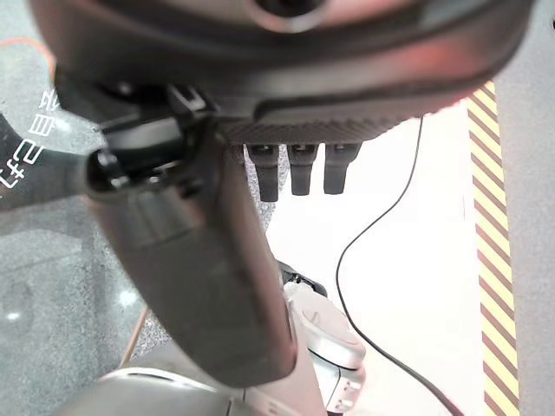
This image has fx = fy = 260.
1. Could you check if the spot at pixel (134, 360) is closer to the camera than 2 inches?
no
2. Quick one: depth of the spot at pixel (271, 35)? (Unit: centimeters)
4.2 centimeters
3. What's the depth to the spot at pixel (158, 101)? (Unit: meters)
0.052 meters
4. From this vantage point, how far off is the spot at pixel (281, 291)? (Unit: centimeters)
8.5 centimeters
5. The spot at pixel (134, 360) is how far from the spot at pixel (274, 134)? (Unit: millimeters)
91 millimeters
